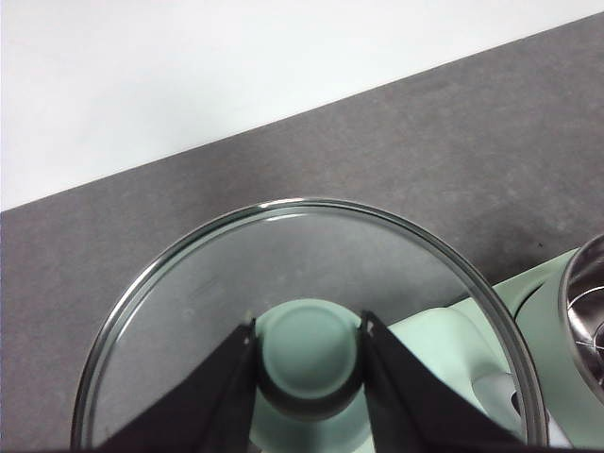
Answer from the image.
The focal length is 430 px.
Prompt: What's the camera's distance to the spot at (518,102)? Report lengths in inches. Number only.
Response: 22.1

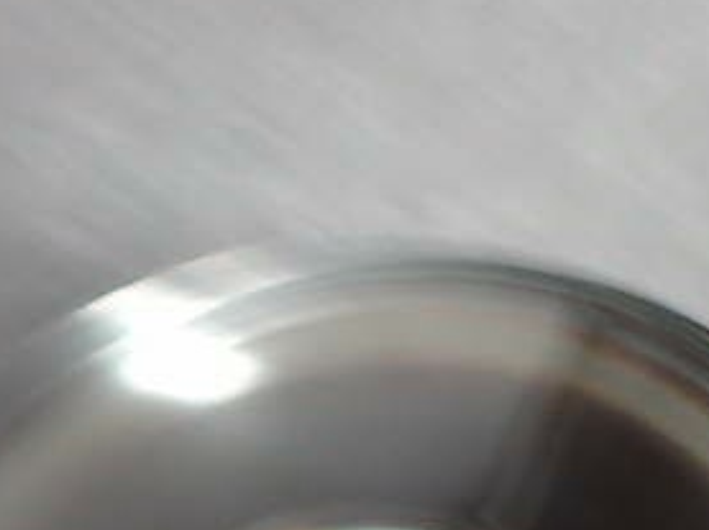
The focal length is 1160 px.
Prompt: What's the camera's distance to the spot at (221,500)? Report lengths in inches. Number only.
Response: 6.8

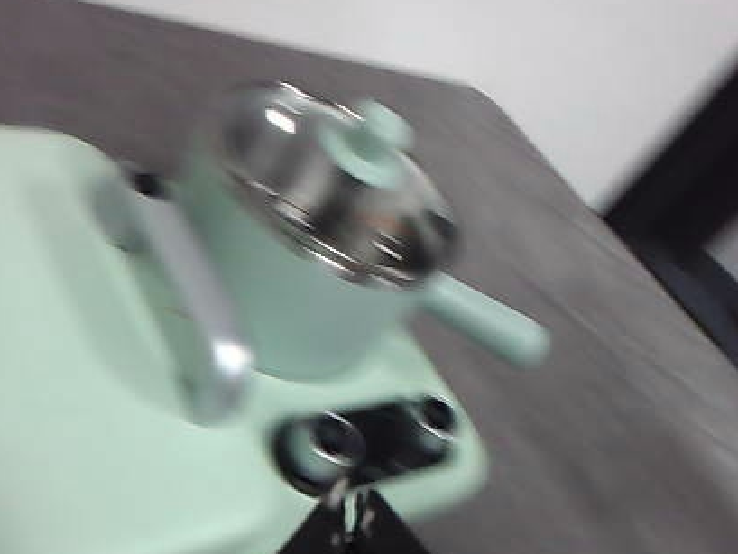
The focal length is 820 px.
Prompt: What's the camera's distance to the spot at (381,92)? Report lengths in inches. Number only.
Response: 38.6

